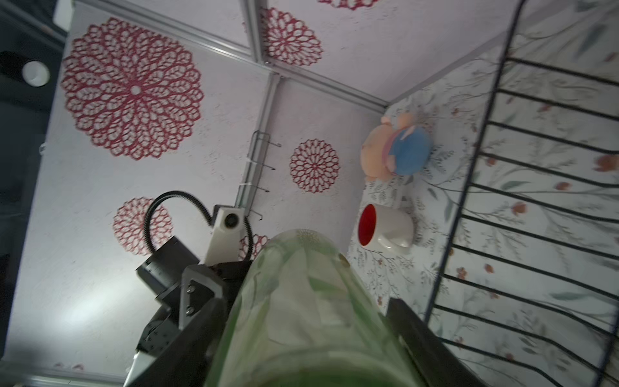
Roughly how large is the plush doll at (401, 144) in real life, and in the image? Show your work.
Physical size ≈ 14.1 cm
Opposite edges: (361, 154), (430, 137)
Size in the image = √((430 - 361)² + (154 - 137)²) = 71 px
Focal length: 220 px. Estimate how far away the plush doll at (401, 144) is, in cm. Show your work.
Depth = focal length · physical size / size in the image = 220 · 14.1 / 71 = 43.7 cm
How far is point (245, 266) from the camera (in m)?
0.308
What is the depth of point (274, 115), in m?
0.700
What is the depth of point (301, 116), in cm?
71.4
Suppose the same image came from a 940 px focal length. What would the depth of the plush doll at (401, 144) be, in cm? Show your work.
Depth = focal length · physical size / size in the image = 940 · 14.1 / 71 = 186.7 cm
